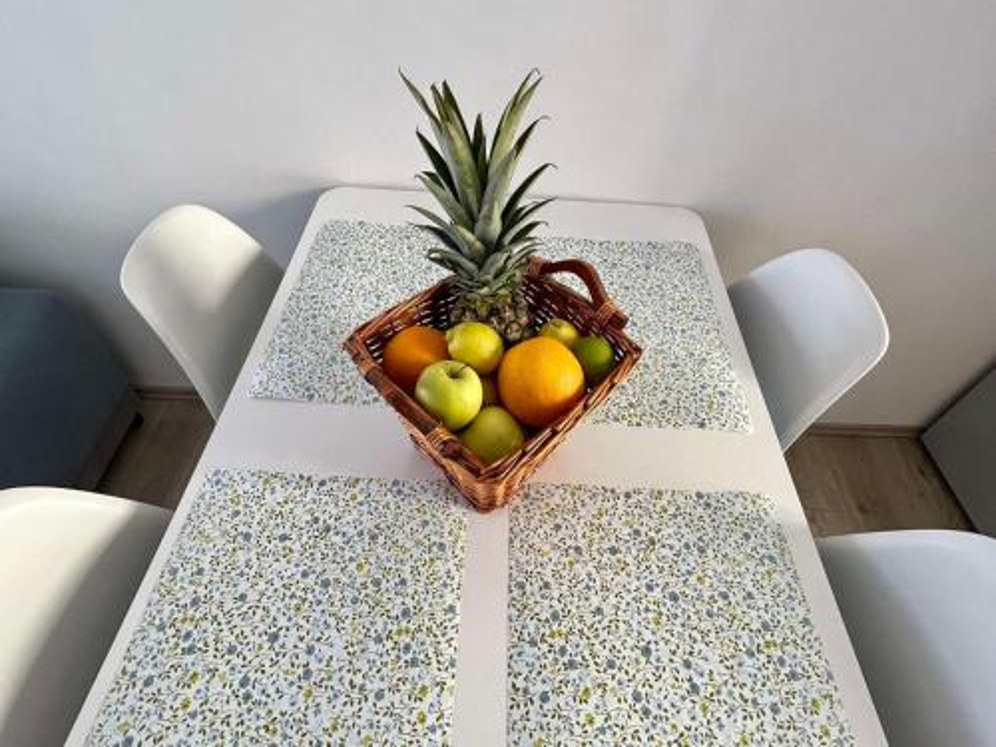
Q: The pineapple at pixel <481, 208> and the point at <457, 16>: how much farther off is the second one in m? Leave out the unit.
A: 0.276
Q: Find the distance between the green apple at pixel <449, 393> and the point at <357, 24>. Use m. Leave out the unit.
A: 0.650
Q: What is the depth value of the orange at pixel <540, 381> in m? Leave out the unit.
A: 0.582
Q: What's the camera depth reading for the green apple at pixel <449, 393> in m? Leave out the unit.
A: 0.568
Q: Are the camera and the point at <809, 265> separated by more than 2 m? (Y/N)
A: N.
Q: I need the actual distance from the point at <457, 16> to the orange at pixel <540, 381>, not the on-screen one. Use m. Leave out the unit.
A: 0.620
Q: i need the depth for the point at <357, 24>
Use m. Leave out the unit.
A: 0.934
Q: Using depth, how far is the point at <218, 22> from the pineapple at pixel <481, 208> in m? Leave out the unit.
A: 0.589
